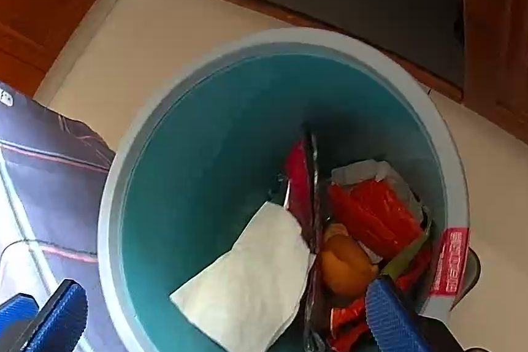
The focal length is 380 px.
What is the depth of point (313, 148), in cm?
29.6
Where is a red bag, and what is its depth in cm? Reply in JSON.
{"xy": [369, 208], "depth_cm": 30.5}
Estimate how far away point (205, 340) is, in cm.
25.9
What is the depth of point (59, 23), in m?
1.06
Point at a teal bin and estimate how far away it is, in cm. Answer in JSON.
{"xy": [198, 160], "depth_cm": 32.2}
